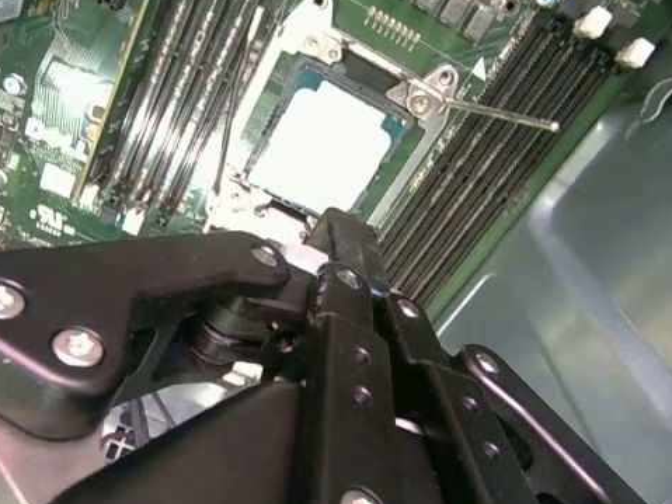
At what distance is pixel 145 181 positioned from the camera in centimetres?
23.5

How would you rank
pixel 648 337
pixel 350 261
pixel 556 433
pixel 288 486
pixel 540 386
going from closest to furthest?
1. pixel 288 486
2. pixel 556 433
3. pixel 350 261
4. pixel 648 337
5. pixel 540 386

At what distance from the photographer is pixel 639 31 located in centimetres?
21.7

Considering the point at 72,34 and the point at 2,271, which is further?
the point at 72,34

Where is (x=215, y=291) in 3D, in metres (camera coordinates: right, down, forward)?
(-0.022, 0.007, 0.098)

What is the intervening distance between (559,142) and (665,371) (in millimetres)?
111

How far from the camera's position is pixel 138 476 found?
0.192ft

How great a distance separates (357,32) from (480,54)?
0.048m

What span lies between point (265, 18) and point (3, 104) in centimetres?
11.3

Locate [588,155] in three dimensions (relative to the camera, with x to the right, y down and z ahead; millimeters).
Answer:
(104, -40, 235)

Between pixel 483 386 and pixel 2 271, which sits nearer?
pixel 2 271

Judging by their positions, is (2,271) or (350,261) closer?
(2,271)

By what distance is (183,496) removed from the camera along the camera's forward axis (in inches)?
2.32

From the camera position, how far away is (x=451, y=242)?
25.6cm

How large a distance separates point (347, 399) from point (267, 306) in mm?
33

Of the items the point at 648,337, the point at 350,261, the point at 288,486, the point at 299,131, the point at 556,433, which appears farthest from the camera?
the point at 299,131

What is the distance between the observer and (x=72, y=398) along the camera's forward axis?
61 mm

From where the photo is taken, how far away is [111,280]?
81mm

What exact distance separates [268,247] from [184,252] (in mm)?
22

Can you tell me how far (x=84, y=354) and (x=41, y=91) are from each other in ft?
0.633

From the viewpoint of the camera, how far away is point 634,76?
0.732ft

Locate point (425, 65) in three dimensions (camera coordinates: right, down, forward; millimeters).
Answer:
(34, -72, 220)

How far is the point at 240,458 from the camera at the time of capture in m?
0.068
